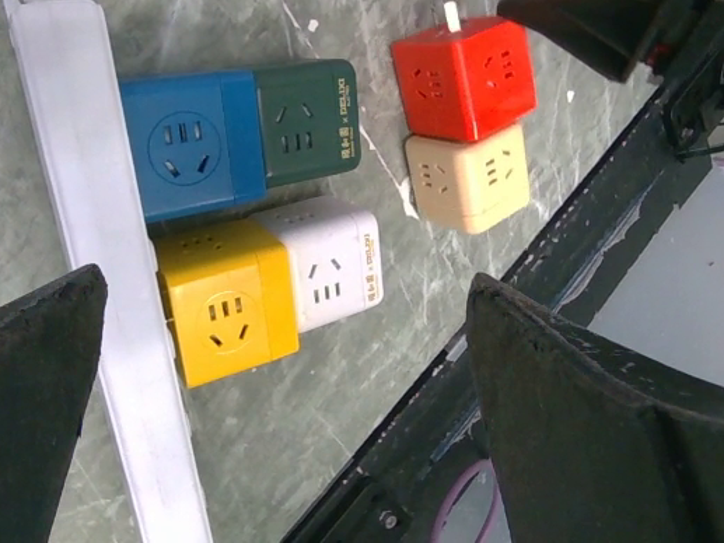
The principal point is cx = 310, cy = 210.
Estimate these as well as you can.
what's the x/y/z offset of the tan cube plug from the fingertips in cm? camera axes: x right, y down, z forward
(10.3, -3.4, 21.4)

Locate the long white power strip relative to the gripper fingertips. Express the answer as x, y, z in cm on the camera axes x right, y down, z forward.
(-8.0, -8.0, 5.5)

